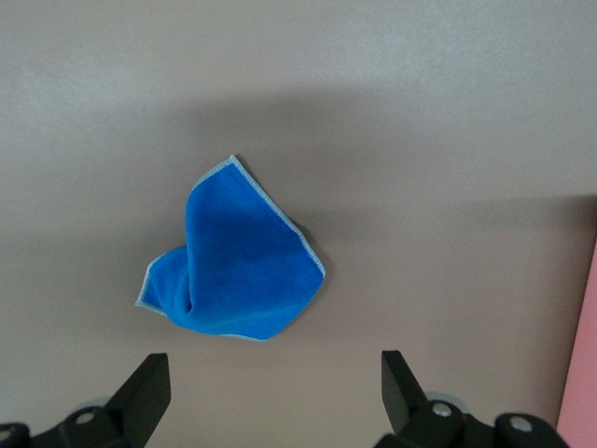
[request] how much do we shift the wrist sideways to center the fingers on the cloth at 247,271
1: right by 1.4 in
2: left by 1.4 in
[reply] 2: left by 1.4 in
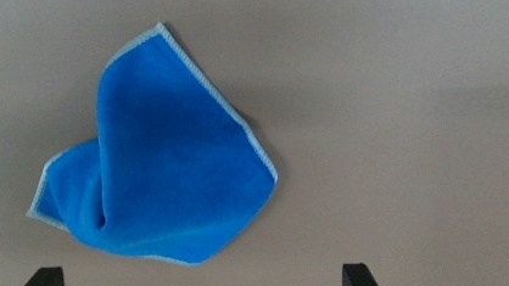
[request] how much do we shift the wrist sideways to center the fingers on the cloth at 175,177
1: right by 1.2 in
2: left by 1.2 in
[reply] 2: left by 1.2 in
